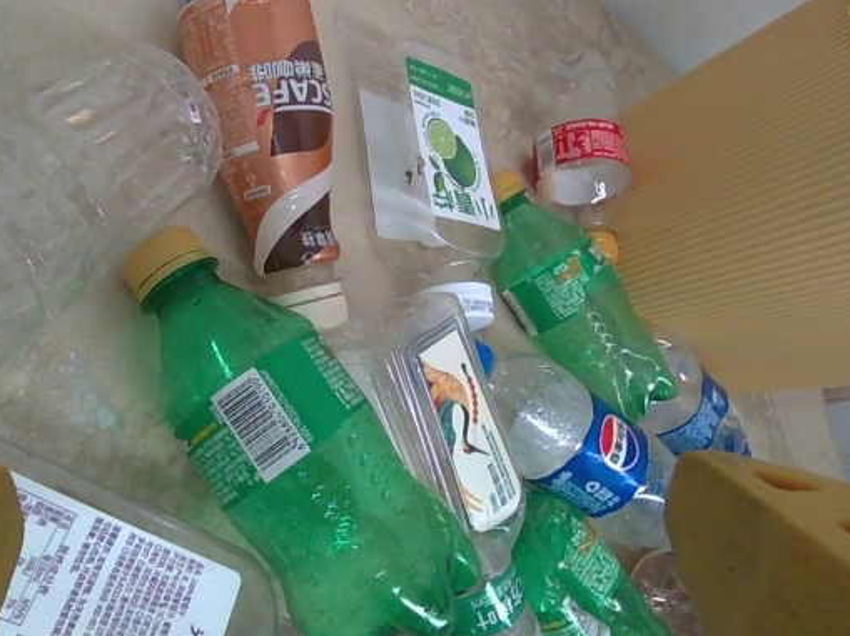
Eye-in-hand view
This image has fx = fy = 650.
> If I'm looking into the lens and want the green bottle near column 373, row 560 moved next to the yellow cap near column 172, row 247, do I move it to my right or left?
right
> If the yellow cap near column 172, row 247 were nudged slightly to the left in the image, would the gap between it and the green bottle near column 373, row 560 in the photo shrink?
no
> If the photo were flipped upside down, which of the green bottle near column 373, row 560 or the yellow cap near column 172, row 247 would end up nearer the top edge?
the green bottle
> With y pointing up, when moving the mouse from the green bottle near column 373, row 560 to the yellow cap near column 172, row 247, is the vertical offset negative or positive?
positive
